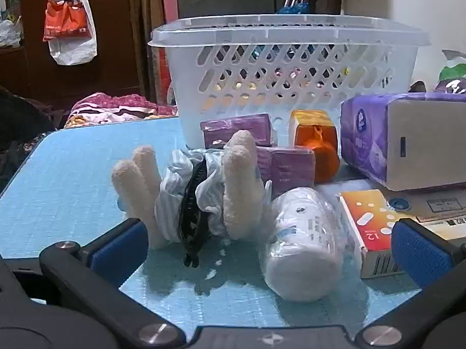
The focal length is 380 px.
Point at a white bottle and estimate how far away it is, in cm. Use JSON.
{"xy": [302, 243], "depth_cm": 19.0}
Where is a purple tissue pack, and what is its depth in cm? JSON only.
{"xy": [419, 138], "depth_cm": 24.5}
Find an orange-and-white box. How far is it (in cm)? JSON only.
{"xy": [371, 232], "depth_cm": 22.3}
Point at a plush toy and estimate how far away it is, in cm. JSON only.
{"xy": [198, 187], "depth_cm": 22.8}
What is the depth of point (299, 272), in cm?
18.9
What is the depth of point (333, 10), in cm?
173.7
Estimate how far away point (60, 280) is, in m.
0.076
